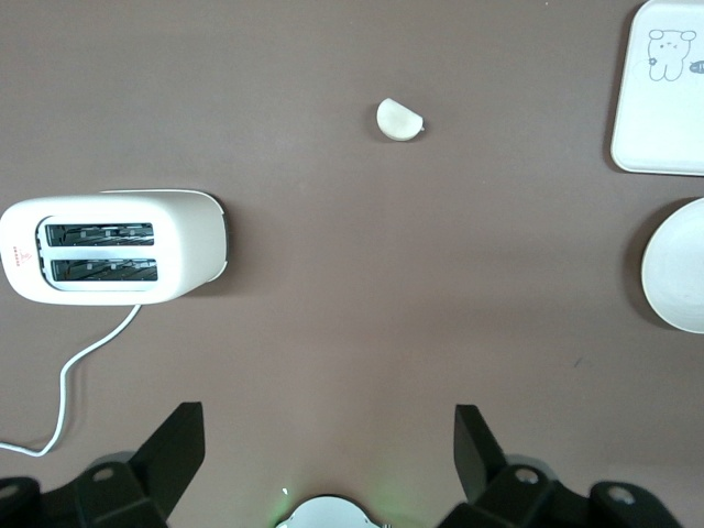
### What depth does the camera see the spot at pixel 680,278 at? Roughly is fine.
About 616 millimetres

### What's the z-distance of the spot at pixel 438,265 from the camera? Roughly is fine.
About 635 millimetres

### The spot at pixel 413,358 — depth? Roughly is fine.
About 664 millimetres

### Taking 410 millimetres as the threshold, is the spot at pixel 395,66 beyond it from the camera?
Yes

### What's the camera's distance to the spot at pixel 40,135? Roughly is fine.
About 622 millimetres

